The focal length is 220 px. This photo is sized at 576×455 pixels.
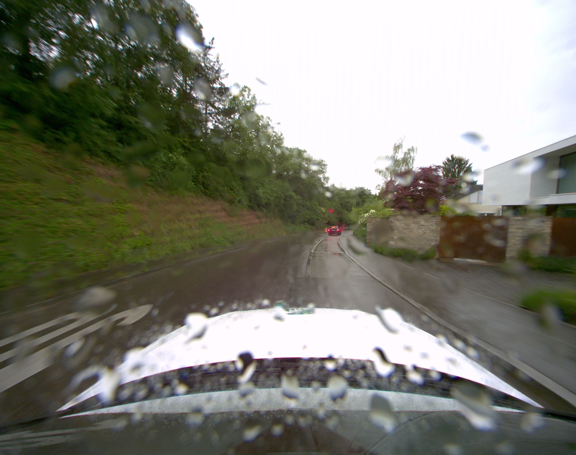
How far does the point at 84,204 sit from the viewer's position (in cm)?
783

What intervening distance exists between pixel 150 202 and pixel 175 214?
1.66 meters

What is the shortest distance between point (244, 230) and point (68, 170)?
1367 cm

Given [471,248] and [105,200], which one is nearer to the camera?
[105,200]

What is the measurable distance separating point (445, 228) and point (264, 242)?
1410 cm

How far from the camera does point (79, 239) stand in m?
6.90

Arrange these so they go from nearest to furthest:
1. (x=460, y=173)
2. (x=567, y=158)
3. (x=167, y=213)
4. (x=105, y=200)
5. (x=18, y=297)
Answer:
(x=18, y=297) < (x=105, y=200) < (x=167, y=213) < (x=567, y=158) < (x=460, y=173)

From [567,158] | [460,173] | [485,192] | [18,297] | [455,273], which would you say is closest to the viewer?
[18,297]

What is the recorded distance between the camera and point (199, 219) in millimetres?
15188

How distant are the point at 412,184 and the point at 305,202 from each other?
39919 millimetres

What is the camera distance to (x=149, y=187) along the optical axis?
37.3ft

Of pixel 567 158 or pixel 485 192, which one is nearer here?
pixel 567 158

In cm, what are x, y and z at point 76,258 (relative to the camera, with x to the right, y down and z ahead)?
(-626, 94, 627)

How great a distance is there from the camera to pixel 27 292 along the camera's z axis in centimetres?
474

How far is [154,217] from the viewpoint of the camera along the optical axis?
10.8 m

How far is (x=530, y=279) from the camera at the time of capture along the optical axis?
3859 millimetres

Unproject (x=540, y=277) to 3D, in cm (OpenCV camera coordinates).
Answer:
(419, 85, 364)

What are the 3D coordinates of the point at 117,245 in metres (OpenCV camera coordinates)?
(-6.61, 0.72, 8.14)

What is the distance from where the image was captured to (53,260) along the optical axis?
19.0 ft

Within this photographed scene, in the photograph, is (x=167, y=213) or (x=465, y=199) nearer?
(x=167, y=213)

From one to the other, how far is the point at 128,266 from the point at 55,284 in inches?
126

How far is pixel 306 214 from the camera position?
46.5 metres

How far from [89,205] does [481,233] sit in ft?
52.0
